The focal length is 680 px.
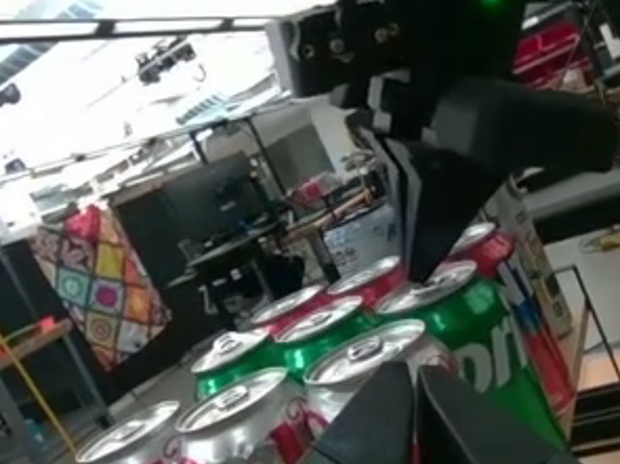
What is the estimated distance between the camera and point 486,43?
290mm

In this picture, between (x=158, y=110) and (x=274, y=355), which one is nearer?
(x=274, y=355)

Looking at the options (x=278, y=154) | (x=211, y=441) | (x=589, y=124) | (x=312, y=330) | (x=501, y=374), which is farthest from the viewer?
(x=278, y=154)

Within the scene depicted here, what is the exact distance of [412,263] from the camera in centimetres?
33.3

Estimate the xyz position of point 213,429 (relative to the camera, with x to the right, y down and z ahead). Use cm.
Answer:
(-3.9, 8.1, 27.8)

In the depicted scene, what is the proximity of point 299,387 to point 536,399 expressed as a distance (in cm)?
11.9

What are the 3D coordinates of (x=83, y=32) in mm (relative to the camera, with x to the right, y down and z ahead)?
(-1189, -1046, 3720)

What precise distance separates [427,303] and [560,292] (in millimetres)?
250

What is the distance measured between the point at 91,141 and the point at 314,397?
201.99 inches

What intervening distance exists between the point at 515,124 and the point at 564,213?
0.833 m

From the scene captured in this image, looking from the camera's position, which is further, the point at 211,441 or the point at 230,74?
the point at 230,74

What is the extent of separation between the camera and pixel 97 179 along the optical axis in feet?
16.687

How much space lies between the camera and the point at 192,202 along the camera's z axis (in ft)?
13.586

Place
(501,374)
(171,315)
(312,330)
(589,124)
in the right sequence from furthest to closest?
(171,315) > (312,330) > (501,374) > (589,124)

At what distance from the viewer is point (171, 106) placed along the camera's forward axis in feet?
16.712

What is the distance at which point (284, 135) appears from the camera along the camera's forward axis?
5067 millimetres

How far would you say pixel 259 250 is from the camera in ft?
13.973

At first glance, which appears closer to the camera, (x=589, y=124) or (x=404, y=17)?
(x=589, y=124)

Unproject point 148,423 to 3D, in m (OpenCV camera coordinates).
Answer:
(-0.078, 0.093, 0.331)

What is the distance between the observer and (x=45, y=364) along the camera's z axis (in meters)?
4.204

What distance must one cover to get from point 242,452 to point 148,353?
5489mm

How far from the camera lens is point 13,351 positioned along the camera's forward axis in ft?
12.888

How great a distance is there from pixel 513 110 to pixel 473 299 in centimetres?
11.1
